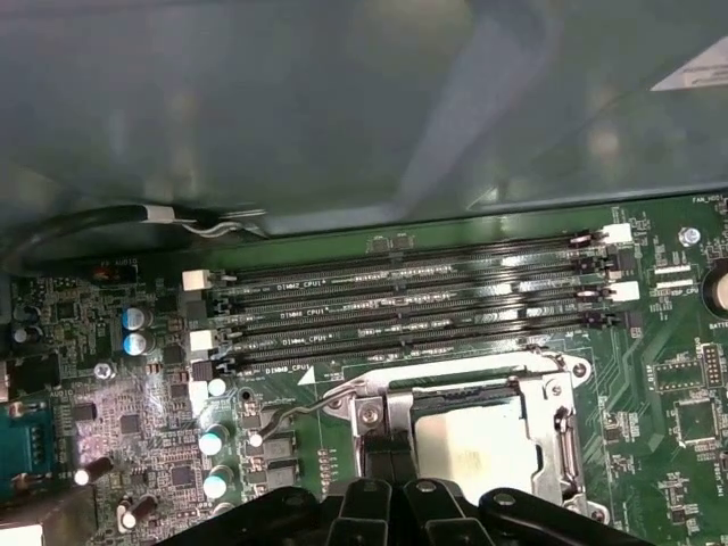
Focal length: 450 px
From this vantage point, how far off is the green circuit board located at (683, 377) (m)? ~0.175 meters
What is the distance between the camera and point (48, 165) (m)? ~0.085 meters
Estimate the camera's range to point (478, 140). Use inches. ~3.7 inches
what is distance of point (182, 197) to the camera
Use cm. ~11.9 centimeters
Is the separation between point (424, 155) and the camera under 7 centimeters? No
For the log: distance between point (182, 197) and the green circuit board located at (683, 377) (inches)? ~7.5 inches
